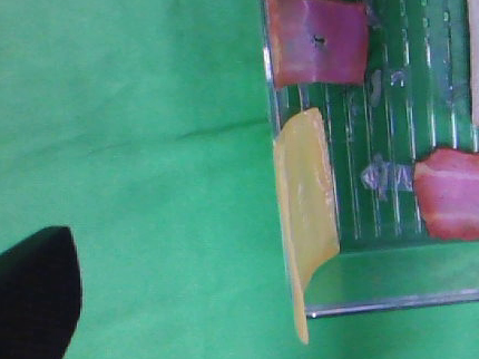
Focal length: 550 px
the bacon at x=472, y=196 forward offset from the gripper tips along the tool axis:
16 cm.
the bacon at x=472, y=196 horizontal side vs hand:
Right.
